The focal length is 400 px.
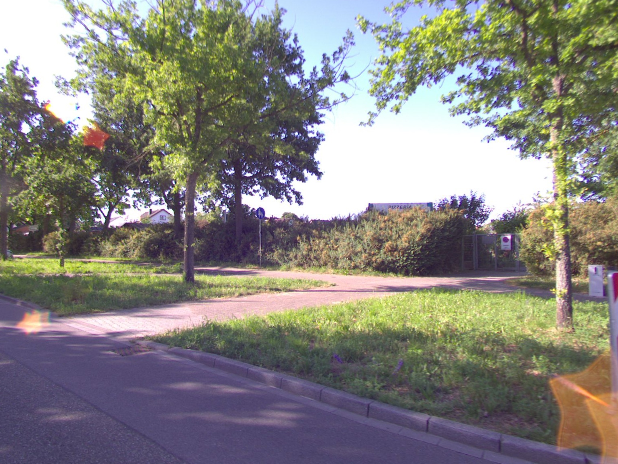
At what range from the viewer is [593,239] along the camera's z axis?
13.8 meters

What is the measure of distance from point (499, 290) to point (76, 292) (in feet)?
38.4

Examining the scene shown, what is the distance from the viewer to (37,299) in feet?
30.2

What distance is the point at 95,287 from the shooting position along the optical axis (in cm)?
1126

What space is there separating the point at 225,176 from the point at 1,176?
1322 centimetres

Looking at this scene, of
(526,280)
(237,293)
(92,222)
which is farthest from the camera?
(92,222)

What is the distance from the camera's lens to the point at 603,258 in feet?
46.6

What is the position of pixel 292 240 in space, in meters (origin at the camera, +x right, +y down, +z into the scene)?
(-0.80, 0.40, 19.58)

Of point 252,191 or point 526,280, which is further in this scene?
point 252,191

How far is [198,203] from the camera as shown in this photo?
87.6ft

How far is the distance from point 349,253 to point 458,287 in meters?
4.82

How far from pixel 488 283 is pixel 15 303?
13956 millimetres

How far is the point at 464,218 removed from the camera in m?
18.2

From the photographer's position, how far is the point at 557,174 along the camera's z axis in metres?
6.32

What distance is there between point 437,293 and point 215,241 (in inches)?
591

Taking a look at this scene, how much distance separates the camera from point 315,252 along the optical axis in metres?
18.4

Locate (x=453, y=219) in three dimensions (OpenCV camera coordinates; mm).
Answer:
(6150, -518, 17870)

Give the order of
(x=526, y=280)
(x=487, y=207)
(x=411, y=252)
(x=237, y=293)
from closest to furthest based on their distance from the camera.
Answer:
(x=237, y=293) < (x=526, y=280) < (x=411, y=252) < (x=487, y=207)

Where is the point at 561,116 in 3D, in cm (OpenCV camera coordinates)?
(374, -167, 634)

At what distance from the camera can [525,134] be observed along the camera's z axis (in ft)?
42.7

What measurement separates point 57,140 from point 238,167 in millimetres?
10785

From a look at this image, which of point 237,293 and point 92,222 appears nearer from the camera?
point 237,293

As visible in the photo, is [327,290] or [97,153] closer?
[327,290]
